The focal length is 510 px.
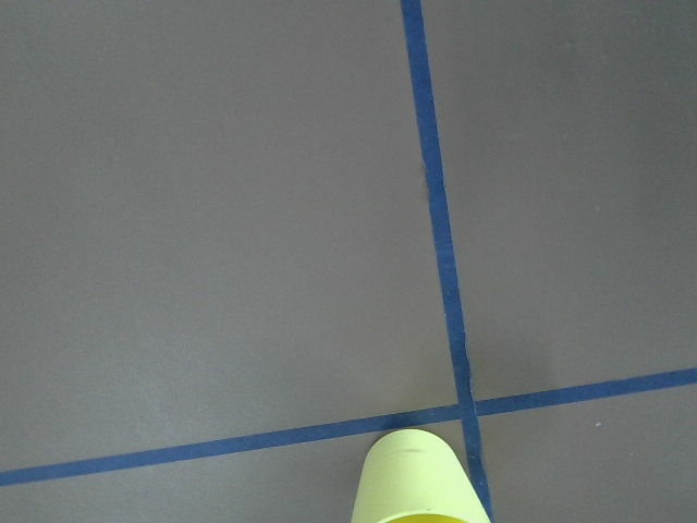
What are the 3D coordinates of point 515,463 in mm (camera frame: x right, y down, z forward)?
(102, 122, 310)

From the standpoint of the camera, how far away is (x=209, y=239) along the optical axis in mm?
287

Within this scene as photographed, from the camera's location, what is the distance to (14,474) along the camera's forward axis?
0.322 meters

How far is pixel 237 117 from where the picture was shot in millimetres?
272

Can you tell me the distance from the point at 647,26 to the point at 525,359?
188 millimetres

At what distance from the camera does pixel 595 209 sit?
0.278 metres

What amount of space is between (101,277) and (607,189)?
0.288m

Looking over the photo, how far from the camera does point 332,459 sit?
31.4cm

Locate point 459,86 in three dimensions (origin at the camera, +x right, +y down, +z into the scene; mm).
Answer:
(58, -93, 265)

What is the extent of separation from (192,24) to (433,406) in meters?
0.252

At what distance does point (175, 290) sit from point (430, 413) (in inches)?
6.59

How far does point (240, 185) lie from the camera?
280 mm

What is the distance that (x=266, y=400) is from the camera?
307 mm

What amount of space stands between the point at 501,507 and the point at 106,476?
251mm

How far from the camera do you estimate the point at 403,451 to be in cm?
27.6

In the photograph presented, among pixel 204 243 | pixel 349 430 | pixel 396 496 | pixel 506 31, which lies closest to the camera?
pixel 396 496

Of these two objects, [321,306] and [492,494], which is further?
[492,494]

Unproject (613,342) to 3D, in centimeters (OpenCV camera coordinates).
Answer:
(15.4, 4.5, 29.4)

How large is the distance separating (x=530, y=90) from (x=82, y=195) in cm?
25.1

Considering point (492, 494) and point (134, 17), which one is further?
point (492, 494)

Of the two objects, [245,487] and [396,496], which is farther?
[245,487]

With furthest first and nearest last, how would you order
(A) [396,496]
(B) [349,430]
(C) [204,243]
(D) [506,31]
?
(B) [349,430]
(C) [204,243]
(D) [506,31]
(A) [396,496]

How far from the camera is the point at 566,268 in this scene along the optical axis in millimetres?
285
